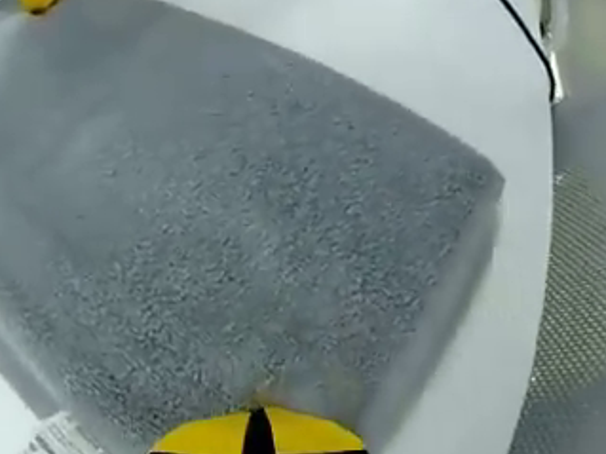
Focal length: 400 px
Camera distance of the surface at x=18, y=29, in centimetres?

about 18.5 centimetres

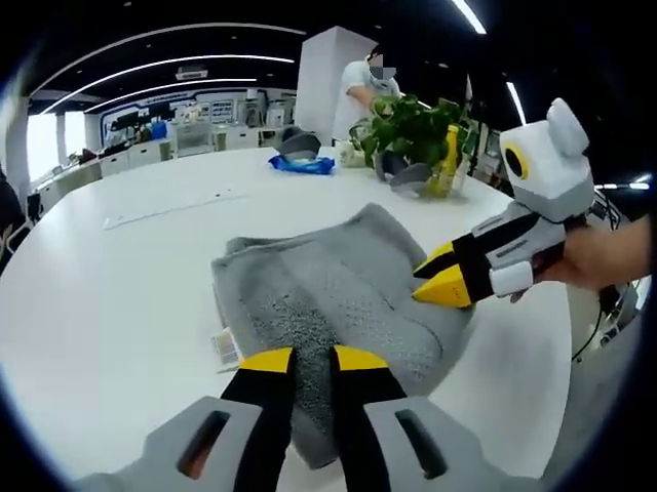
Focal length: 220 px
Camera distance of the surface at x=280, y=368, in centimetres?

about 8.5 centimetres

